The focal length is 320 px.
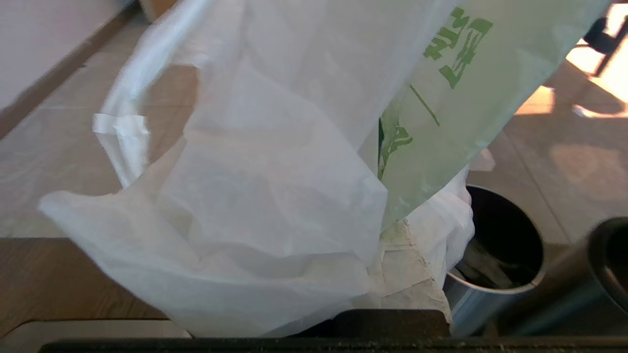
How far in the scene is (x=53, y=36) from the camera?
1386 millimetres

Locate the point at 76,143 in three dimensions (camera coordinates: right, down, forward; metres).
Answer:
(-0.851, -0.116, 1.126)

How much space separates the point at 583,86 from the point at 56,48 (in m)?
2.296

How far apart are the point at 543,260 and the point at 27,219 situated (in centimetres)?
123.7

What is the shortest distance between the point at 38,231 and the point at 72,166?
0.257m

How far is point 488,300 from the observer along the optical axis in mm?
468

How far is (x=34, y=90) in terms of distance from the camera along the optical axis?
128.5 centimetres

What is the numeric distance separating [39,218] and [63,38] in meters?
0.995

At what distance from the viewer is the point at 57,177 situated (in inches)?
39.83

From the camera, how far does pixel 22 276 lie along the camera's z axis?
78.1 centimetres

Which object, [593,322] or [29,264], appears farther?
[29,264]

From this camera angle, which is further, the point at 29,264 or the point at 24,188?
the point at 24,188

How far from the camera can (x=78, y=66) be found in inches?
59.34

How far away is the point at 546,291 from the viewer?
1.689ft

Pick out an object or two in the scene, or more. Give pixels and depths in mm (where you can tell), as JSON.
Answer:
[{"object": "steel bin", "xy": [473, 304], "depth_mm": 468}, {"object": "trash bag", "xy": [275, 196]}]

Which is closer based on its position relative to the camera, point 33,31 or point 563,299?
point 563,299

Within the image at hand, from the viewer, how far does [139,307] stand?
0.716 meters

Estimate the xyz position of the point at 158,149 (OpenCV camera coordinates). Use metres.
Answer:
(-0.533, -0.091, 1.081)
